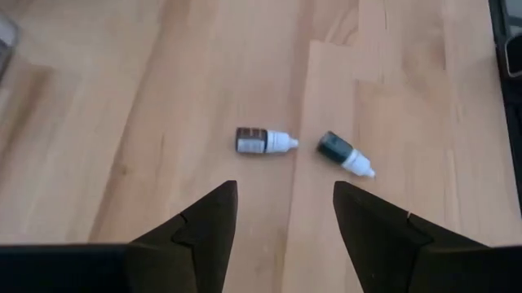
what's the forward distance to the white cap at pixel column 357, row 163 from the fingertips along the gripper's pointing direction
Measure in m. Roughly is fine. 0.10 m more.
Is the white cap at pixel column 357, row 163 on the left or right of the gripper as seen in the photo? Right for the white cap at pixel column 357, row 163.
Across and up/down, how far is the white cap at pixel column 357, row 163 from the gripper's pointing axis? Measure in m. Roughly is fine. Move the gripper 0.06 m to the right and 0.03 m down.
